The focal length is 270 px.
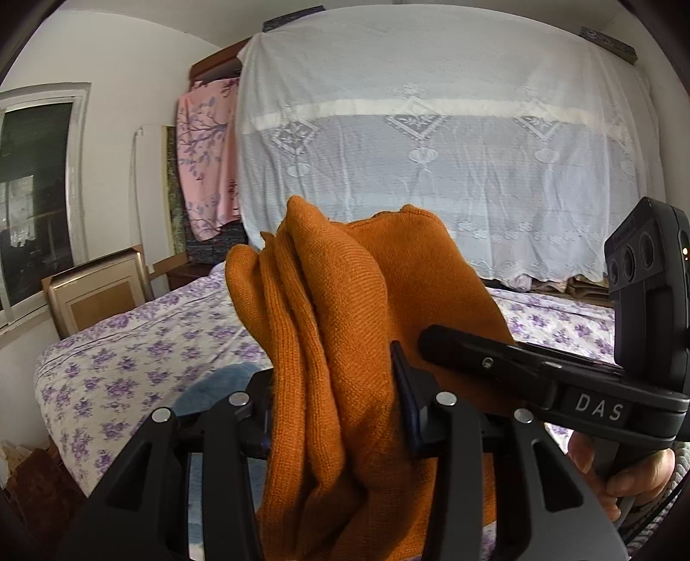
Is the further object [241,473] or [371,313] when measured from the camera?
[371,313]

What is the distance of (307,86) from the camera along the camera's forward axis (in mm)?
782

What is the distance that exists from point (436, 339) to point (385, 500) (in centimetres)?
7.7

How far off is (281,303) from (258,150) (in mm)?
1013

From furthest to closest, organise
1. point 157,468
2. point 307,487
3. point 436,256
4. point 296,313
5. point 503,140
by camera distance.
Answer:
point 503,140 > point 436,256 > point 296,313 > point 307,487 > point 157,468

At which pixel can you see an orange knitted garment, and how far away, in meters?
(337, 328), 0.092 meters

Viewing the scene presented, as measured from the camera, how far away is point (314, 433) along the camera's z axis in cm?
7.5

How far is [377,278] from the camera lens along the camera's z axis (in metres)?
0.115

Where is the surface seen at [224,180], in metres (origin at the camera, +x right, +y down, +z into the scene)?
(-0.577, -0.503, 1.148)

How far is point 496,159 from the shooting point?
0.684 meters

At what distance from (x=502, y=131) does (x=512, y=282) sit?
1.687 ft

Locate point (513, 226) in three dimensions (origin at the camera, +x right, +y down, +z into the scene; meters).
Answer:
(0.565, -0.182, 0.725)

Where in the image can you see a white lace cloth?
(431, 151)

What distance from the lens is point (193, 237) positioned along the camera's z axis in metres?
1.410

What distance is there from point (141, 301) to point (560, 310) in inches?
74.46

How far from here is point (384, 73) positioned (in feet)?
2.302

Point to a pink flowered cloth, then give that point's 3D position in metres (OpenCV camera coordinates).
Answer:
(207, 160), at (-0.725, -0.658, 1.190)

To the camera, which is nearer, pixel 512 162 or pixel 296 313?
pixel 296 313

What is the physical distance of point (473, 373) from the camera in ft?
0.349

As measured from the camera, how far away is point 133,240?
1123 millimetres
